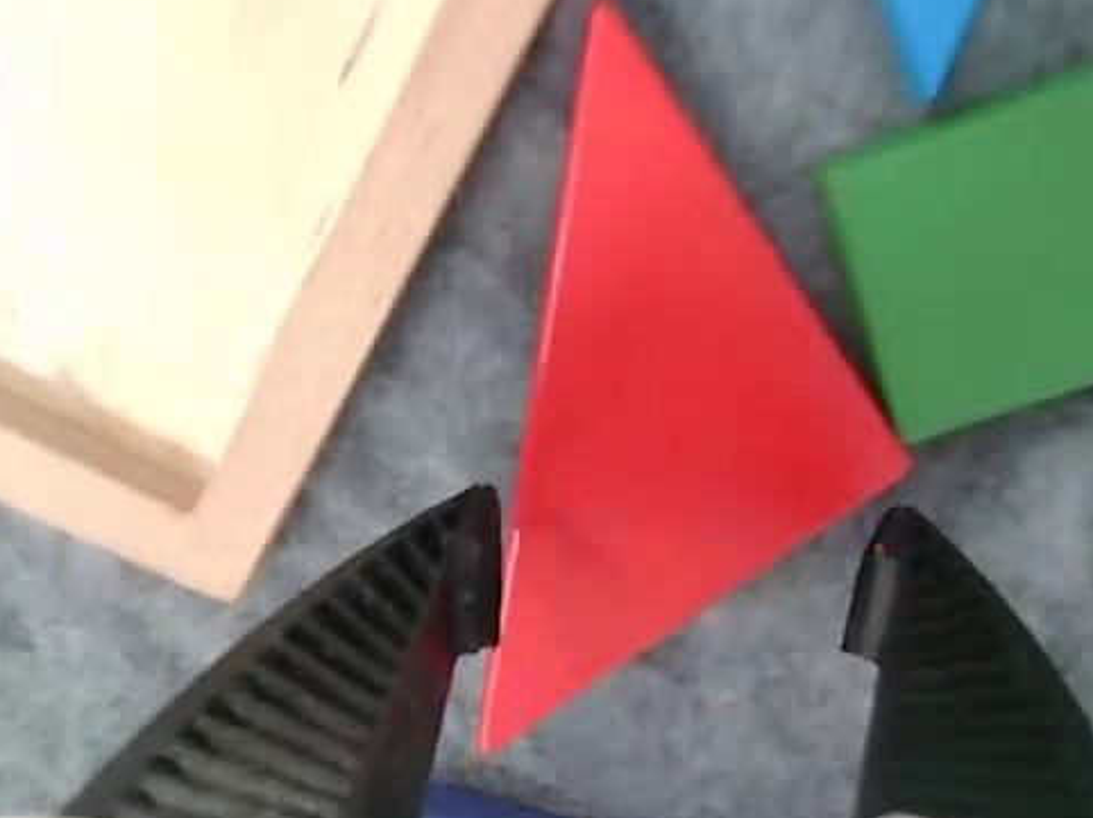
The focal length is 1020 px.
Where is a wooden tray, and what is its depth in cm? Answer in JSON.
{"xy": [171, 73], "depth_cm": 11.8}
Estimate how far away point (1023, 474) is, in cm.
13.7
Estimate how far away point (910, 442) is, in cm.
12.6
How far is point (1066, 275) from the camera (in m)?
0.119
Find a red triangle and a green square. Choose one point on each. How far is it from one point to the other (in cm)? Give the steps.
Red triangle: pixel (704, 429), depth ≈ 12.2 cm
Green square: pixel (1001, 232), depth ≈ 11.8 cm
Offset across the image ≈ 4.1 cm
Depth offset = 12.2 - 11.8 = 0.4 cm
Total distance = √(offset across the image² + depth offset²) = √(4.1² + 0.4²) = 4.1 cm
